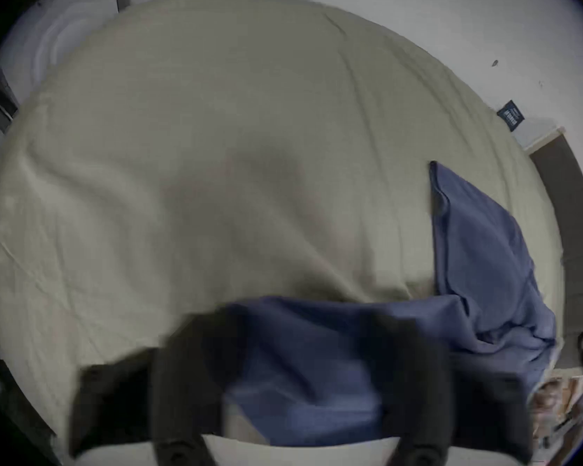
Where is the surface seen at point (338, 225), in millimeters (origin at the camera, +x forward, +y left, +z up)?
(126, -31, 5)

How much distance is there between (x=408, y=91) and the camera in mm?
200

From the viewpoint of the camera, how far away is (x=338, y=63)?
18.1 centimetres

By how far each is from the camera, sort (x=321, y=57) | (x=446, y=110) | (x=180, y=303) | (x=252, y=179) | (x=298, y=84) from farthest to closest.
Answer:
1. (x=446, y=110)
2. (x=321, y=57)
3. (x=298, y=84)
4. (x=252, y=179)
5. (x=180, y=303)

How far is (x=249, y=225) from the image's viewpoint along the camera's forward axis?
0.116 meters

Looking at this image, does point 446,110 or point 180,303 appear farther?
point 446,110

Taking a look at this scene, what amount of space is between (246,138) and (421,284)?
172 millimetres

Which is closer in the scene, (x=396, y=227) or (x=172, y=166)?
(x=172, y=166)

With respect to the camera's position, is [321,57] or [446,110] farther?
[446,110]

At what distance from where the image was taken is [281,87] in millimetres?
147

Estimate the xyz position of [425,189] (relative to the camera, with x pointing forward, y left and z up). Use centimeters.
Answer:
(15.2, -12.4, 4.0)

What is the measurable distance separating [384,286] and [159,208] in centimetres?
15.5

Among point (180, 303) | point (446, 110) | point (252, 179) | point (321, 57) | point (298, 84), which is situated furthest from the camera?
point (446, 110)

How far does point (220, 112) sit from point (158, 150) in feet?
0.179

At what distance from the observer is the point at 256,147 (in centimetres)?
12.7

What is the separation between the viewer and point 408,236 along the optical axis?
13.5 cm

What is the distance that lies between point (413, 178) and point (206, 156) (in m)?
0.170

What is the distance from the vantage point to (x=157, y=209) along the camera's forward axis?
0.349 feet

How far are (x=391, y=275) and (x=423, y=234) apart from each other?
0.164 ft

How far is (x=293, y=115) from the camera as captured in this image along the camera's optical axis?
14.1 cm

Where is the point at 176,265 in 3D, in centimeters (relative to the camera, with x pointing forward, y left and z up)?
(10.3, 6.7, -1.9)

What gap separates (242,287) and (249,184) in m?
0.063

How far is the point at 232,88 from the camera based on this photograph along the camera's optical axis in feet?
0.450
